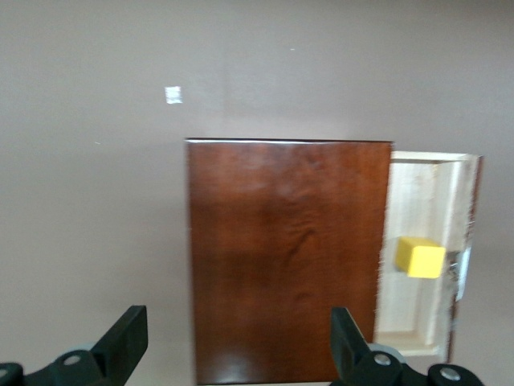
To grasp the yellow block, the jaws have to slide right.
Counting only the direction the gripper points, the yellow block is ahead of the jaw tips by 294 mm.
